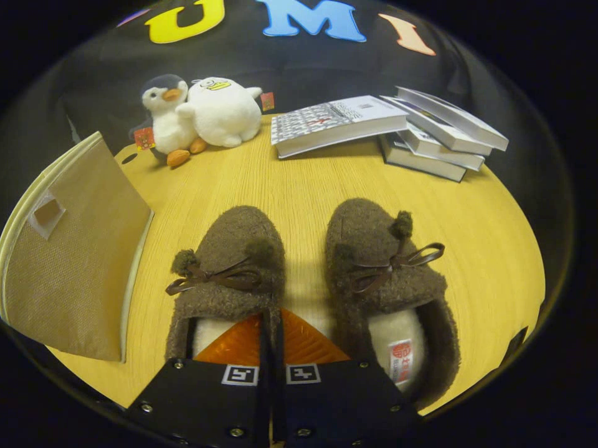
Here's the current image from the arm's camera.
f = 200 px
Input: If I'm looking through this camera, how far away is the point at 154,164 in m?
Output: It's 0.380m away.
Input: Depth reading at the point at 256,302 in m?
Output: Approximately 0.127m.
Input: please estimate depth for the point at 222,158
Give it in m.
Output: Its depth is about 0.354m.
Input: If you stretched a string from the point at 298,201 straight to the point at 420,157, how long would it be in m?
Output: Best guess: 0.234m.
